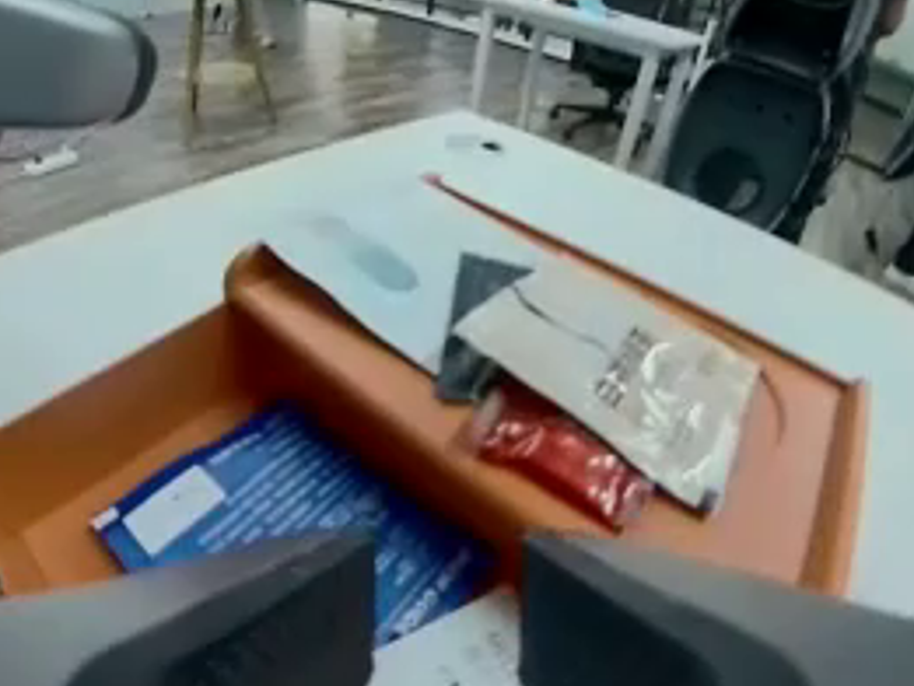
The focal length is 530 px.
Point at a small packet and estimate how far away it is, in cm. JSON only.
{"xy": [520, 428], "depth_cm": 16.0}
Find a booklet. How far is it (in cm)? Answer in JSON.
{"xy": [271, 481], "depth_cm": 19.1}
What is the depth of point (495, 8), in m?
2.05
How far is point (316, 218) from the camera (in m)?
0.23
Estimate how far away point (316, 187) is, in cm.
43.7
